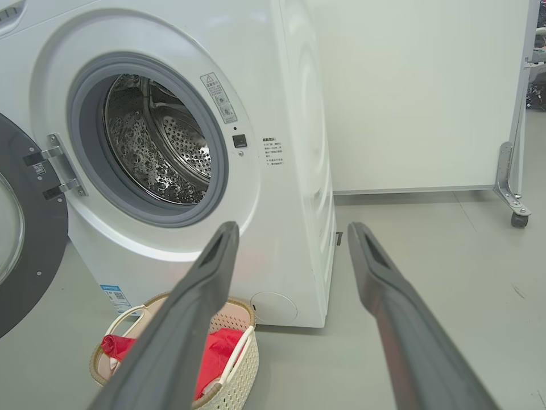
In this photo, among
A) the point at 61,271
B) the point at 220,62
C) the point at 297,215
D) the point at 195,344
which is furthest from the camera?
the point at 61,271

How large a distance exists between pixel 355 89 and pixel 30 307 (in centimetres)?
99.5

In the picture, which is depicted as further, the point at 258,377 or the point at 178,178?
the point at 178,178

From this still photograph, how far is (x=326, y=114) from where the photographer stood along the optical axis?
3.170 ft

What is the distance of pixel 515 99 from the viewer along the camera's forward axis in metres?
0.803

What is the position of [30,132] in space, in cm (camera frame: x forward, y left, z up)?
(53.0, 46.0, 13.7)

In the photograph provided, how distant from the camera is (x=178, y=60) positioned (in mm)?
427

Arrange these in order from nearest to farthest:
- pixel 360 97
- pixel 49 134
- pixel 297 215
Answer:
pixel 297 215
pixel 49 134
pixel 360 97

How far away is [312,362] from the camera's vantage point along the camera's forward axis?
0.551 metres

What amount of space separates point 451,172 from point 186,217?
2.907 feet

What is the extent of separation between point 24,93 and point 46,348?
64.4cm

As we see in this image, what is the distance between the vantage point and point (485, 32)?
75.0 cm

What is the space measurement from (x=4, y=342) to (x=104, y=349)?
55.3 cm

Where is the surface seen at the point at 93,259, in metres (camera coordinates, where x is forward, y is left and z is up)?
(0.655, 0.430, -0.129)

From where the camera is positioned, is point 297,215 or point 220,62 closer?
point 220,62

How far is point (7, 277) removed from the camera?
45.1cm

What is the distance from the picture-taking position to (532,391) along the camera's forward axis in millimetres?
414

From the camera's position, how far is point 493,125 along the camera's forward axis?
851 mm

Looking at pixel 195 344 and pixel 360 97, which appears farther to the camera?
pixel 360 97

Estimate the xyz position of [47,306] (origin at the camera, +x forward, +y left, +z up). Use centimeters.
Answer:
(88.0, 74.3, -33.2)

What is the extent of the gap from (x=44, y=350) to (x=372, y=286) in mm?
965

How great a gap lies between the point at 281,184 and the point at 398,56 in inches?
26.19

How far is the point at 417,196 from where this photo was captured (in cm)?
110.7
